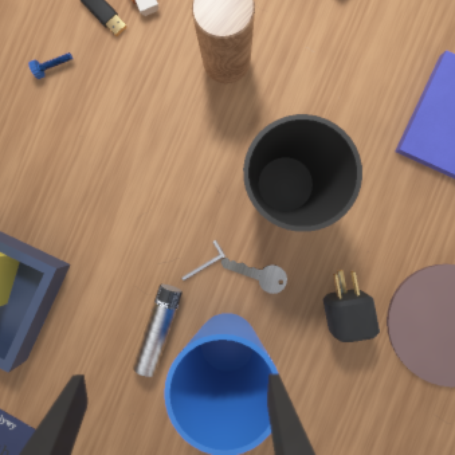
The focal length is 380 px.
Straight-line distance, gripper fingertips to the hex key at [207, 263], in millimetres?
176mm.
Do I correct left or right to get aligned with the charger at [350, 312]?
Right.
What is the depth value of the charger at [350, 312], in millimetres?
254mm.
